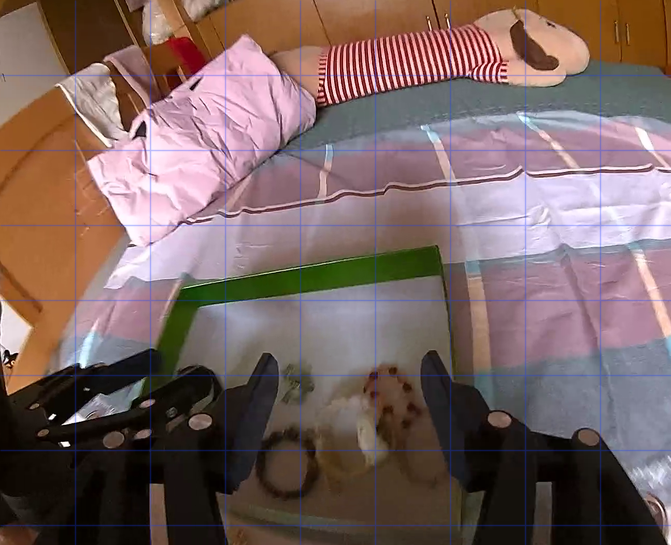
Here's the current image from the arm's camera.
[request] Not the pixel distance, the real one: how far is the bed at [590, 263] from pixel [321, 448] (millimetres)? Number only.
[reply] 317
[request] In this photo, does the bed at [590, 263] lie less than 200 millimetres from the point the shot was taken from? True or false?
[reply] false
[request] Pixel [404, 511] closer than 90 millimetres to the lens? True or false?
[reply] false
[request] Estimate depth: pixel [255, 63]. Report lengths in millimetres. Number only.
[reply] 637
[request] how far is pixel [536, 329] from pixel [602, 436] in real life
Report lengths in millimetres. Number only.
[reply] 116
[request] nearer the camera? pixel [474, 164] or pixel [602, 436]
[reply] pixel [602, 436]
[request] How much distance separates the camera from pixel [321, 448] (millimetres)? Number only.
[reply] 236
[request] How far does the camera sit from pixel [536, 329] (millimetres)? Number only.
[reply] 238
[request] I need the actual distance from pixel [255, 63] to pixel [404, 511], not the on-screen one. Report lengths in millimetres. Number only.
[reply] 856
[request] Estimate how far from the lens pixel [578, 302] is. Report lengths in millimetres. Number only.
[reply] 234
